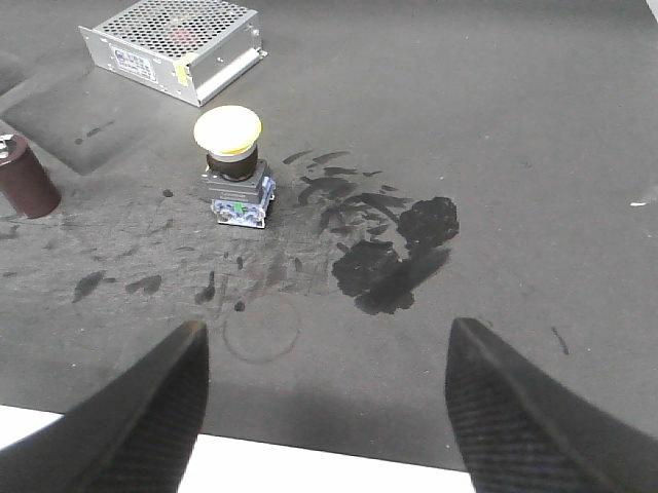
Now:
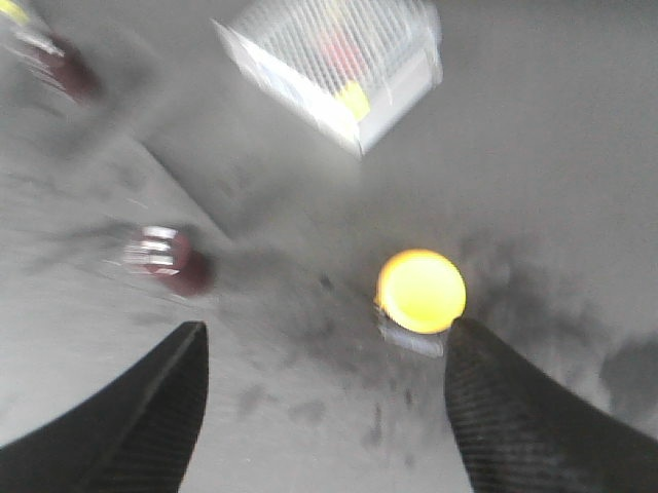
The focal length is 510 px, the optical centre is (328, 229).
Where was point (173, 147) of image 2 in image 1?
[32, 118]
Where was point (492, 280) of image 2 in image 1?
[309, 177]
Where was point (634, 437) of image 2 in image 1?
on the gripper
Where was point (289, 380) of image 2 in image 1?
[128, 265]
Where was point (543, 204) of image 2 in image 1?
[345, 129]
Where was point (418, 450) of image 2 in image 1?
[248, 297]
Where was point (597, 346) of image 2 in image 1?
[392, 208]
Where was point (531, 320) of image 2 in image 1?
[340, 199]
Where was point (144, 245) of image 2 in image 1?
out of view
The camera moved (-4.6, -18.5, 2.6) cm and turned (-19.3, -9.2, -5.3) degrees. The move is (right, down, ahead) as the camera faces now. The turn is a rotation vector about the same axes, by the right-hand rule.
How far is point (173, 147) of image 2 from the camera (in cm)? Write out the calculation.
Same point in image 1: (32, 118)
Lens distortion: small
With the camera's turn undone = (32, 118) rotated by (19.3, 9.2, 5.3) degrees = (119, -93)
Disparity in y = -93 - 147 = -240 px
Pixels from centre = -93 - 229 = -322 px
Depth = (focal length * move down - pixels from centre * move ahead) / disparity = (510 * (-18.5) - (-322) * 2.6) / (-240) = (-9435 - (-837.2)) / (-240) = -8597.8 / (-240) = 35.8 cm
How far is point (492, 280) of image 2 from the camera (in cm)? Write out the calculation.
Same point in image 1: (309, 177)
Lens distortion: small
With the camera's turn undone = (309, 177) rotated by (19.3, 9.2, 5.3) degrees = (408, -9)
Disparity in y = -9 - 280 = -289 px
Pixels from centre = -9 - 229 = -238 px
Depth = (focal length * move down - pixels from centre * move ahead) / disparity = (510 * (-18.5) - (-238) * 2.6) / (-289) = (-9435 - (-618.8)) / (-289) = -8816.2 / (-289) = 30.5 cm
